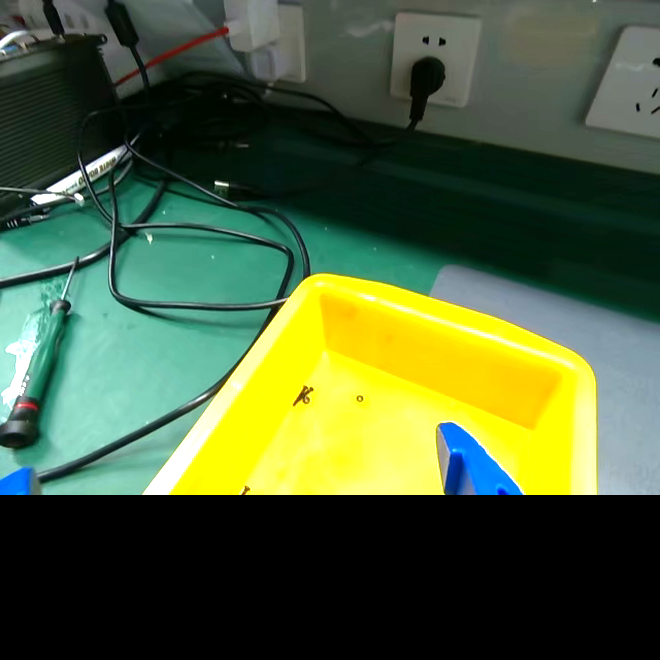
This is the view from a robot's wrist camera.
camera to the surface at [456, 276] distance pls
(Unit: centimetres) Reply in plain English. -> Roughly 30.0 cm.
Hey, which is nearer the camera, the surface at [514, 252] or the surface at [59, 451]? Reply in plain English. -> The surface at [59, 451] is nearer.
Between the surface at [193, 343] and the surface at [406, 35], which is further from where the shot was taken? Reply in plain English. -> I'd go with the surface at [406, 35].
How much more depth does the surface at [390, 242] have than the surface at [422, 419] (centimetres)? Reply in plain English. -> It's 12.1 cm farther away.
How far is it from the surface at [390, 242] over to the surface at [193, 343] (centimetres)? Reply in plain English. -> 19.2 cm or so.
